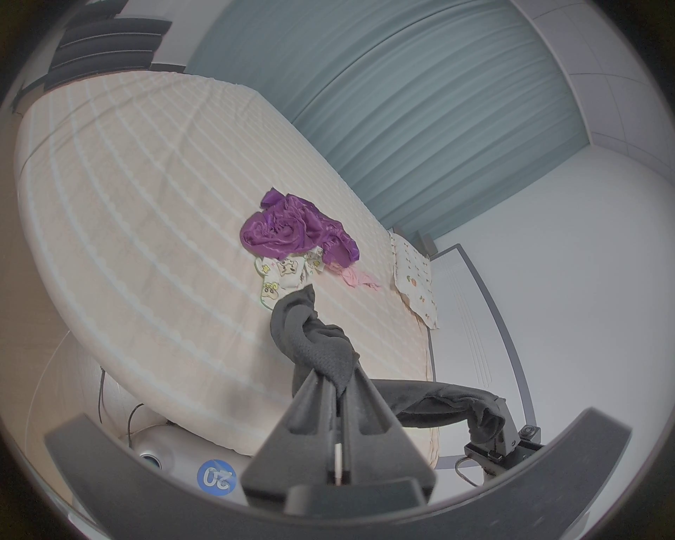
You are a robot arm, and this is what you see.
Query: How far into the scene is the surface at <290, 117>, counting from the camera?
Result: roughly 1.28 meters
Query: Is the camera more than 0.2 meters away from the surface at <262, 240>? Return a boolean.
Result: true
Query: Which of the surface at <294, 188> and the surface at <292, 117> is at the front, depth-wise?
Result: the surface at <294, 188>
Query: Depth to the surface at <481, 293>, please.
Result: roughly 0.94 meters
